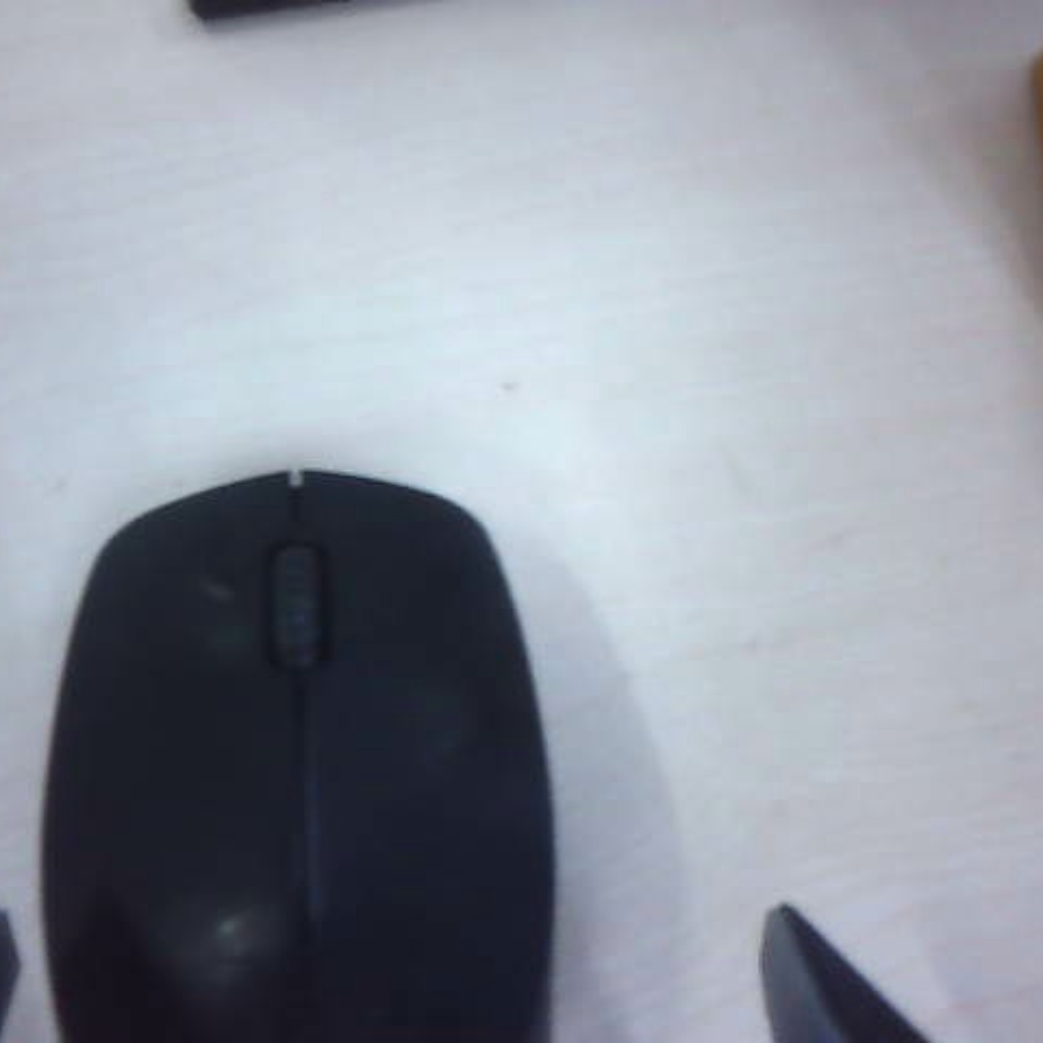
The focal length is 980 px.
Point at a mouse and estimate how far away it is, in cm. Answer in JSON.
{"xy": [298, 831], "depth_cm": 11.0}
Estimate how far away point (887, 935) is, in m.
0.15
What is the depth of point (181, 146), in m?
0.18
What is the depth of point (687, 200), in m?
0.19
